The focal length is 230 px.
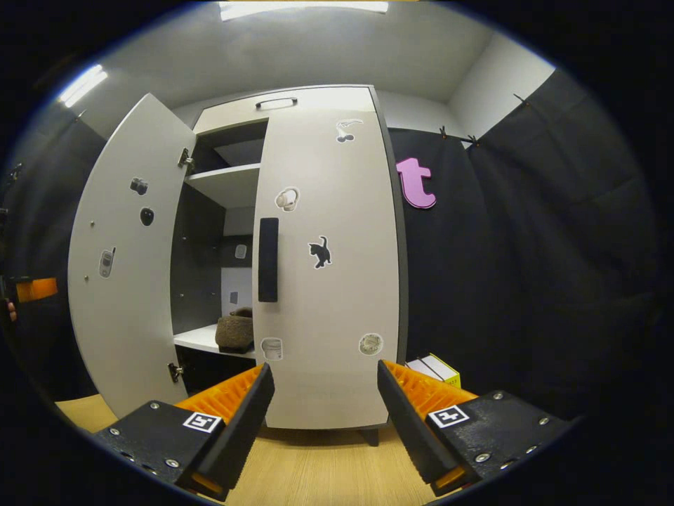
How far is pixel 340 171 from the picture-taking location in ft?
1.317

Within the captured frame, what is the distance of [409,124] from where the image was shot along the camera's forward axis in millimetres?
1491

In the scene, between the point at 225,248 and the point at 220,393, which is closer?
the point at 220,393

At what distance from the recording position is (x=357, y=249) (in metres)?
0.378

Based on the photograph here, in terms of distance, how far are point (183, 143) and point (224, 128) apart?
0.406 ft

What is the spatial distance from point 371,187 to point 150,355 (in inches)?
23.34

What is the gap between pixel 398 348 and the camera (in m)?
0.353

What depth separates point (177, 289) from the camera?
0.442 metres

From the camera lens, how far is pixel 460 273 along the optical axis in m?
0.819

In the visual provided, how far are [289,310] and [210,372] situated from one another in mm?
443

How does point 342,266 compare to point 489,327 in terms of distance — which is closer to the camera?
point 342,266

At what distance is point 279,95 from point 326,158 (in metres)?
0.336

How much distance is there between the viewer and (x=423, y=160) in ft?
3.090

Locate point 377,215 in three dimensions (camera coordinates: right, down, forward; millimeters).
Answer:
(72, -76, 389)

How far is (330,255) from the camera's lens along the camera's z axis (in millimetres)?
374

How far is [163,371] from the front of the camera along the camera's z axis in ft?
1.028

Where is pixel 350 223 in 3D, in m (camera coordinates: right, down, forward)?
(0.024, -0.057, 0.385)

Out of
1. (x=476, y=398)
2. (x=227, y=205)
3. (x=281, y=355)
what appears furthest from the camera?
(x=227, y=205)

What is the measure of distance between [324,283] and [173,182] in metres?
0.442

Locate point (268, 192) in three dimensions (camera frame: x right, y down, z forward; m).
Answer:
(-0.126, -0.128, 0.390)

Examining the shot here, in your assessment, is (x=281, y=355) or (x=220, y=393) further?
(x=281, y=355)

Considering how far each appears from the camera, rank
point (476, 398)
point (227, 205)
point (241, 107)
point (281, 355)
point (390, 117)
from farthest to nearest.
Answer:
point (390, 117) → point (227, 205) → point (241, 107) → point (281, 355) → point (476, 398)

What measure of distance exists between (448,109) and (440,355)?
90.82 inches
